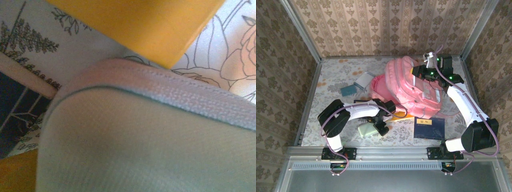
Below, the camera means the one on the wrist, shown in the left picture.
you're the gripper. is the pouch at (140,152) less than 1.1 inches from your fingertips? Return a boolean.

False

